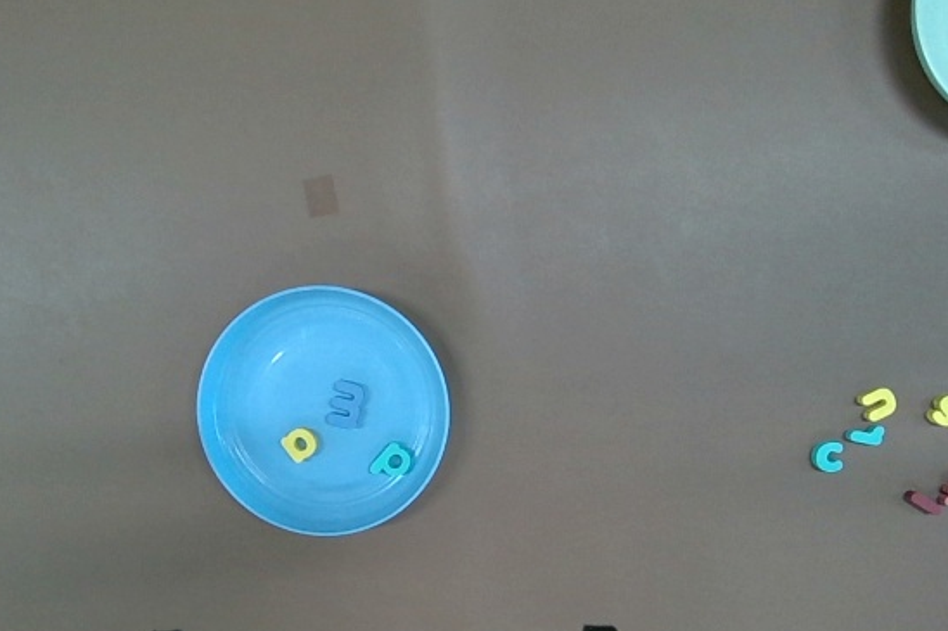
Can I get the width of the blue plate at pixel (317, 358), in millimetres? Digits only. 197
How far back from the lens is the blue plate at pixel (317, 358), in millimetres? Digits only. 536
